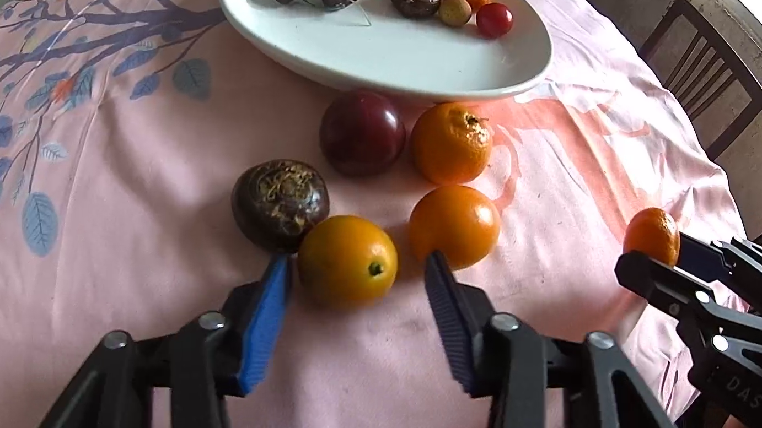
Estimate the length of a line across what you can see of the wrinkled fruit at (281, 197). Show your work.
Physical size ≈ 3.9 cm
Edges: (247, 237), (310, 166)
Size in the image = √((310 - 247)² + (237 - 166)²) = 95 px
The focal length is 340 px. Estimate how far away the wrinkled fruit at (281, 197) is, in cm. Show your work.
Distance from the camera = focal length × physical size / size in the image = 340 × 3.9 / 95 = 14.0 cm
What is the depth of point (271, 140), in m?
0.17
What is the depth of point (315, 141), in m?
0.17
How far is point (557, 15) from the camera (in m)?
0.32
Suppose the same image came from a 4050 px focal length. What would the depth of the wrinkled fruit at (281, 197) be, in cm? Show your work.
Distance from the camera = focal length × physical size / size in the image = 4050 × 3.9 / 95 = 166.3 cm
